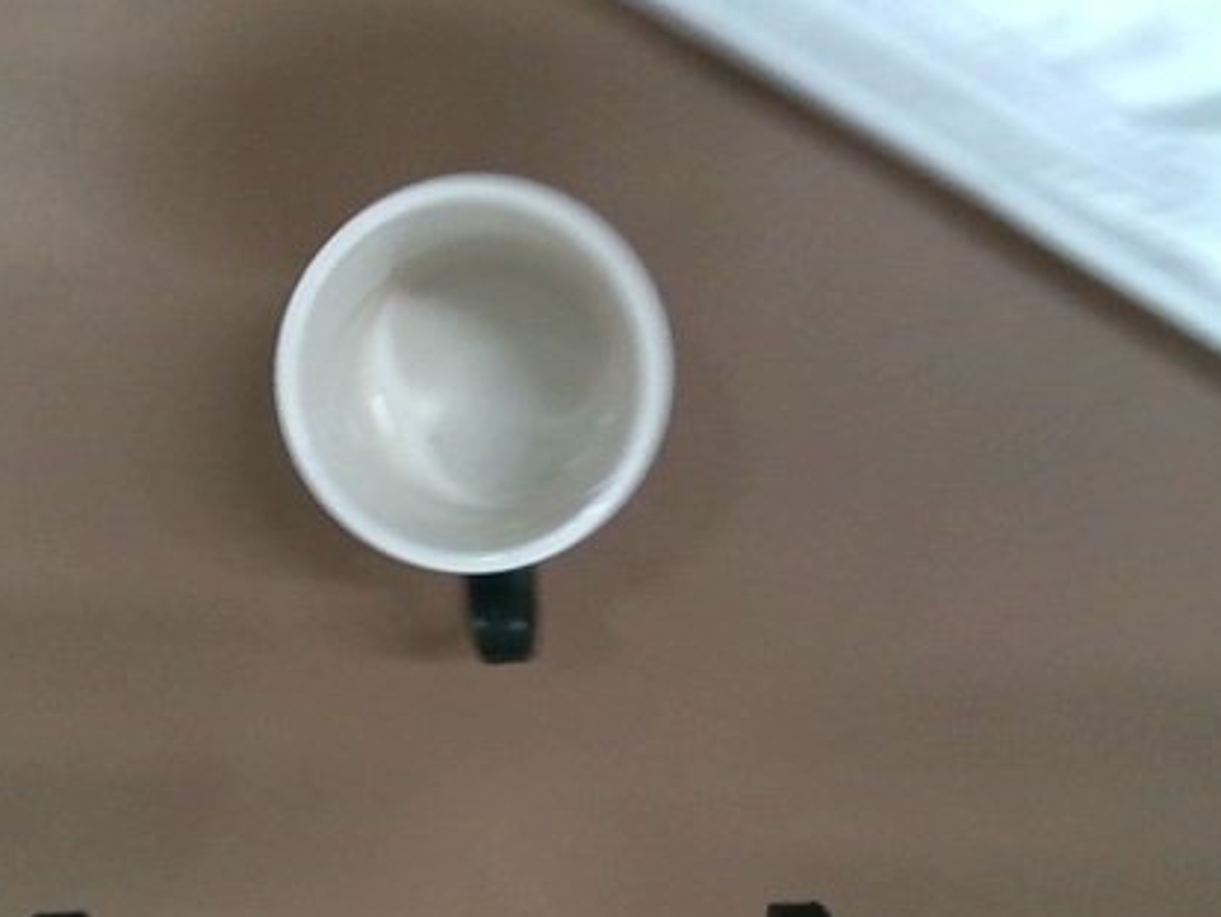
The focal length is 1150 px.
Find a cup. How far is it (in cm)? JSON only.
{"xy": [476, 358], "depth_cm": 32.6}
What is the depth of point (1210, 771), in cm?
35.6
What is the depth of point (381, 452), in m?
0.320
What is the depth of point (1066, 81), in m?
0.336
